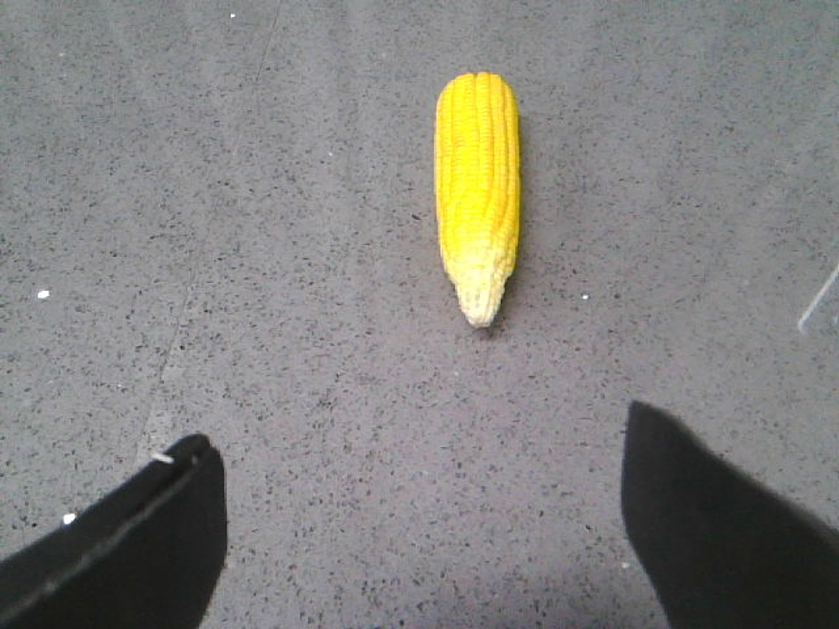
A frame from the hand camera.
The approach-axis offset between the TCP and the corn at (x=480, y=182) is 25 centimeters.
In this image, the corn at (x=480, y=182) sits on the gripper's right.
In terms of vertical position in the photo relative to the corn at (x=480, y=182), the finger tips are further down.
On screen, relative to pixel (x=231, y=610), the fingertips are higher.
